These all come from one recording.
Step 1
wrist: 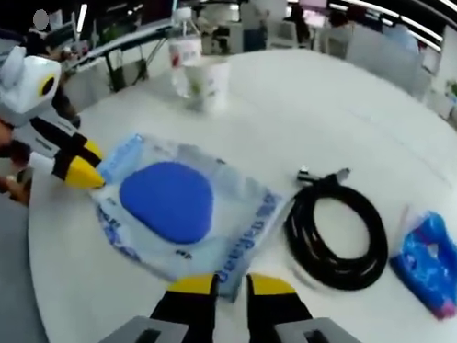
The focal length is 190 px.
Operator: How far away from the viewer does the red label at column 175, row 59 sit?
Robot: about 298 millimeters
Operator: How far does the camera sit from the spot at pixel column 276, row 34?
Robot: about 2259 millimeters
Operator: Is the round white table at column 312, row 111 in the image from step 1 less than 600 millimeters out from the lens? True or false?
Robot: true
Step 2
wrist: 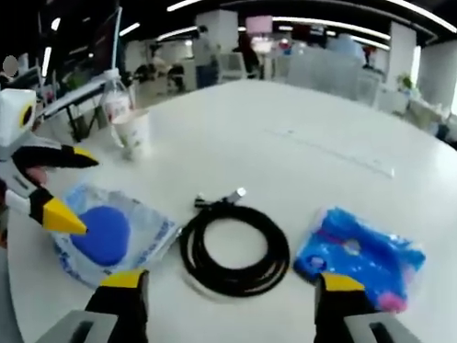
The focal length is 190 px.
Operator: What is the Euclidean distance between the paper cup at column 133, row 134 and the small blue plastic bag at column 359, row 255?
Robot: about 367 millimeters
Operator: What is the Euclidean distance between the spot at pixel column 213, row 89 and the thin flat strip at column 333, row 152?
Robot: about 623 millimeters
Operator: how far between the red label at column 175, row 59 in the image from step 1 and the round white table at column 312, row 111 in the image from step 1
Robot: about 255 millimeters
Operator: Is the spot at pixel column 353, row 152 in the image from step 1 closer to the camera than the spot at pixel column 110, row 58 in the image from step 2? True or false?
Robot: true
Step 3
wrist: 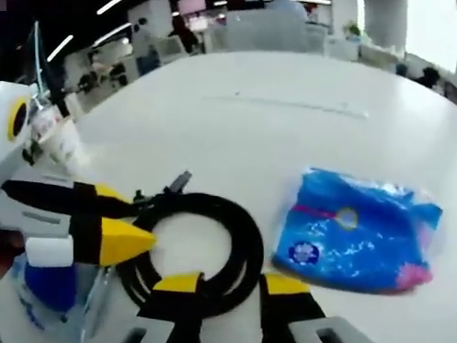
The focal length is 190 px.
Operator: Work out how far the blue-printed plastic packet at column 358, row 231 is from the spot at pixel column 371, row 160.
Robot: about 117 millimeters
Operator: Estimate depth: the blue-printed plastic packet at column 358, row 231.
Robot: about 113 millimeters
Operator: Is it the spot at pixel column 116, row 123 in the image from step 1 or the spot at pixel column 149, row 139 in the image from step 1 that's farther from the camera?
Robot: the spot at pixel column 116, row 123 in the image from step 1
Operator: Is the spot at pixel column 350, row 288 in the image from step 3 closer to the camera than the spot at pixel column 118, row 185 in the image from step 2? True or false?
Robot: true
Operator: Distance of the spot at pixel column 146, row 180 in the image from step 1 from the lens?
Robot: about 191 millimeters
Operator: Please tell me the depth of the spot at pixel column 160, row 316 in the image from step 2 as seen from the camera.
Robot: about 127 millimeters
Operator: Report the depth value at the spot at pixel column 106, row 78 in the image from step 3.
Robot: about 3429 millimeters
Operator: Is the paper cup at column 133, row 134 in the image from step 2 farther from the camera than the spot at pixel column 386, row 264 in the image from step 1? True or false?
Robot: true
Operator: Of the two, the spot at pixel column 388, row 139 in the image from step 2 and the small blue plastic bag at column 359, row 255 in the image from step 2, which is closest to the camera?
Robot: the small blue plastic bag at column 359, row 255 in the image from step 2
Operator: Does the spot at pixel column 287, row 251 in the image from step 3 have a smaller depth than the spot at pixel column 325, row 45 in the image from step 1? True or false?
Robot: true
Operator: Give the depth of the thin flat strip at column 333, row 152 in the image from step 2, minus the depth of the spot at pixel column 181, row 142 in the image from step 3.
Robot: 89 millimeters
